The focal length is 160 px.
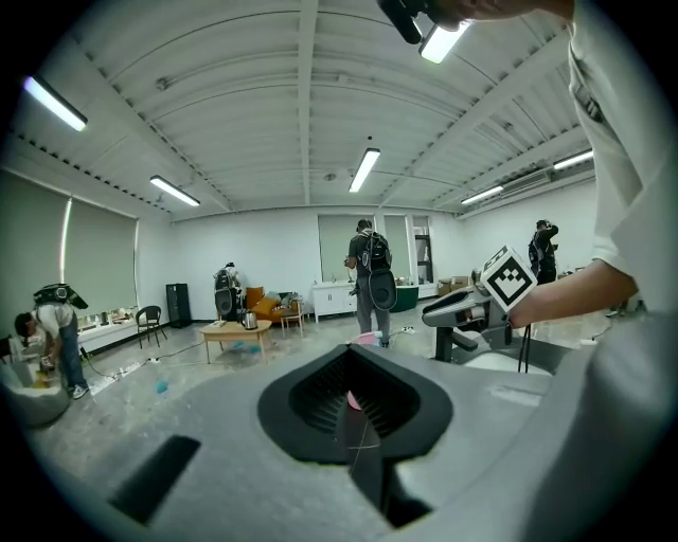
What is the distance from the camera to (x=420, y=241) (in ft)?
15.65

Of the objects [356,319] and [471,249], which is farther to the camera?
[471,249]

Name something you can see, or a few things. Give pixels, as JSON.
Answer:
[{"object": "pink bottle", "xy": [366, 338]}]

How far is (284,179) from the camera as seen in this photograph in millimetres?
2757

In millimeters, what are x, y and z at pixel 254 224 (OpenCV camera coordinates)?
(-2179, -1096, 3587)

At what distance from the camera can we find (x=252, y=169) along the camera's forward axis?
7.455 feet

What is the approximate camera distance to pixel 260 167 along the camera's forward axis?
2262 mm

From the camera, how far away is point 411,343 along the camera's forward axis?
2074 mm

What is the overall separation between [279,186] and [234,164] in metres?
1.06

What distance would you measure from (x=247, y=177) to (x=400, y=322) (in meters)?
4.00

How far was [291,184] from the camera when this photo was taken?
3.01 metres

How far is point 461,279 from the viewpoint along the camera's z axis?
3.62 metres

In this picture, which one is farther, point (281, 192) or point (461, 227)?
point (461, 227)

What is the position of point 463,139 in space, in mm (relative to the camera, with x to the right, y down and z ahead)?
(1822, -1980, 1677)

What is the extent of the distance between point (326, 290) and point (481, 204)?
16.727ft

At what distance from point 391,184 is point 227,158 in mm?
3234

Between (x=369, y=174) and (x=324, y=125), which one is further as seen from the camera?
(x=369, y=174)

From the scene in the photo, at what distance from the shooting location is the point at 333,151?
7.052 ft
